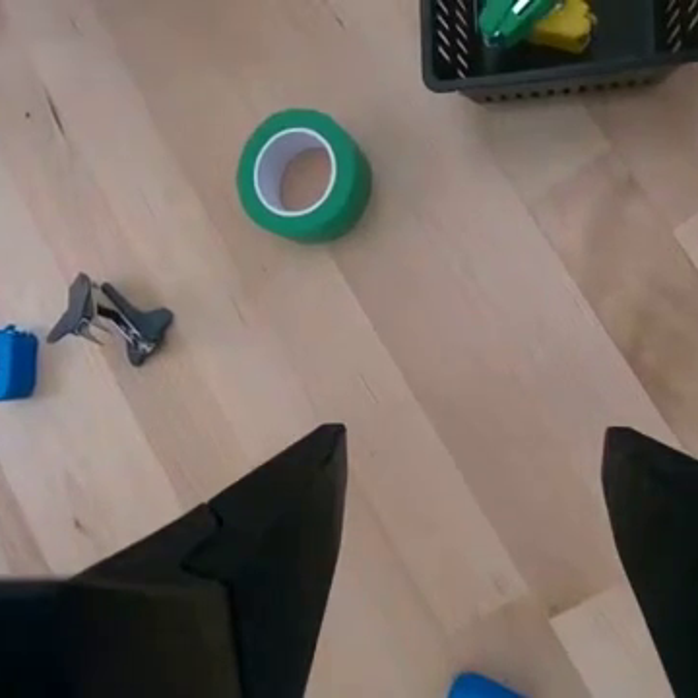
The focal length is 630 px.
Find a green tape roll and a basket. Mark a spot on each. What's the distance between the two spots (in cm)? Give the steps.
Green tape roll: at (297, 132), depth ≈ 30.0 cm
Basket: at (654, 35), depth ≈ 28.0 cm
Difference across the image ≈ 16.7 cm
Depth difference = 30.0 - 28.0 = 2.0 cm
Total distance = √(difference across the image² + depth difference²) = √(16.7² + 2.0²) = 16.8 cm
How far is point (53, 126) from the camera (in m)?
0.361
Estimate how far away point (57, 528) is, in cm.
35.6
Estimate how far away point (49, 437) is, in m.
0.358
